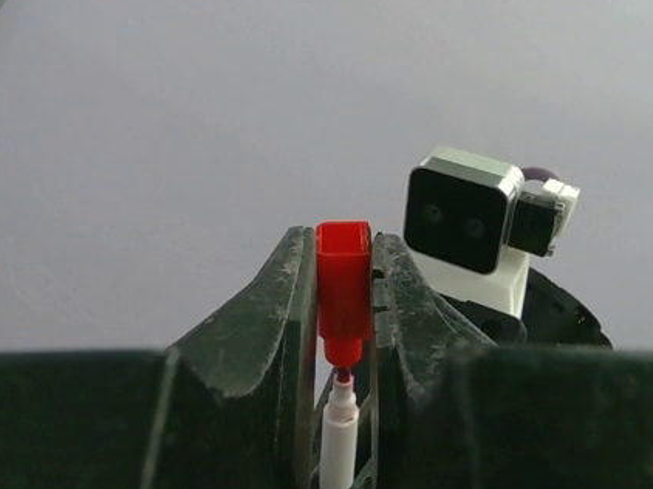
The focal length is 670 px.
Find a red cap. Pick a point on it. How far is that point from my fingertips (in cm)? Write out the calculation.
Where the fingertips would meet: at (339, 248), depth ≈ 14.9 cm
Red cap: at (344, 257), depth ≈ 13.3 cm
Ahead = object depth − fingertip depth = 13.3 − 14.9 = -1.6 cm
Right of the fingertips ≈ 0.1 cm
Down from the fingertips ≈ 0.0 cm
Total distance = √(ahead² + right² + down²) = √((-1.6)² + 0.1² + 0.0²) = 1.6 cm
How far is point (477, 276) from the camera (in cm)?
26.6
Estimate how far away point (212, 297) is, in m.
0.724
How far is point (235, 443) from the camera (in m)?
0.049
